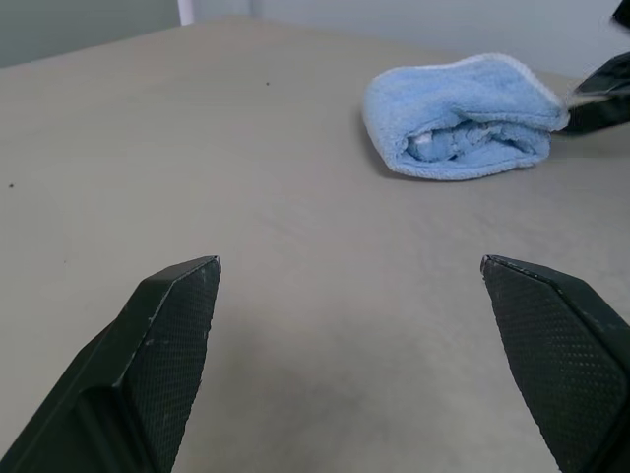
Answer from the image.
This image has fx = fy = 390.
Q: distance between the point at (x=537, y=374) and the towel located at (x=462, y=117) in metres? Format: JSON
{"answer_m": 0.25}
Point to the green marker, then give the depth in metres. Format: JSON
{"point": null, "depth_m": null}
